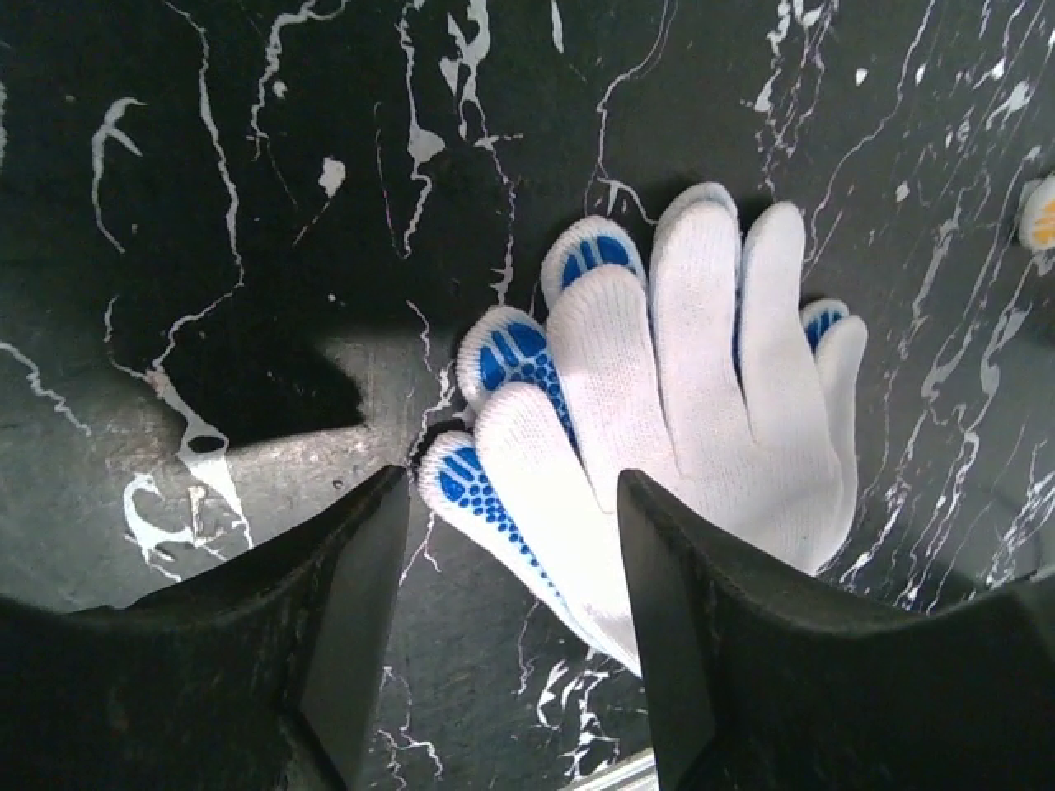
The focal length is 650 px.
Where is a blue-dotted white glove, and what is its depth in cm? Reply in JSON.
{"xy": [689, 379], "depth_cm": 18.9}
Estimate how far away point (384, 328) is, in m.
0.153
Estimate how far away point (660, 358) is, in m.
0.184
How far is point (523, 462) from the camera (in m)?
0.170
